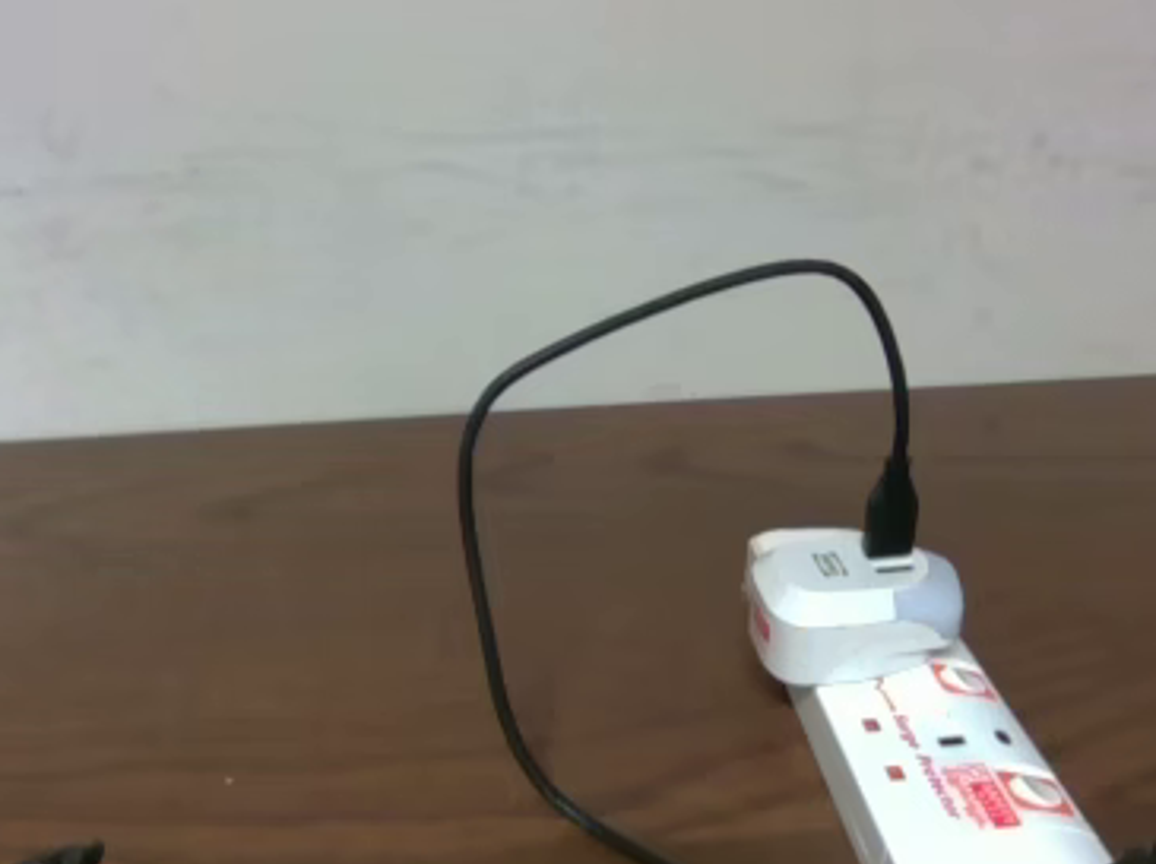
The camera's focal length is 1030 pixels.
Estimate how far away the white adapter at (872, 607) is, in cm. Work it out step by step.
Actual span ≈ 7.1 cm
Edges: (749, 607), (961, 607)
Span in the image = 961 − 749 = 212 px
Depth = focal length × actual span ÷ span in the image = 1030 × 7.1 ÷ 212 = 34.5 cm
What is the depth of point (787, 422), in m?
0.583
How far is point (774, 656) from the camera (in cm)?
35.5
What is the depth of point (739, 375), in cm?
62.2
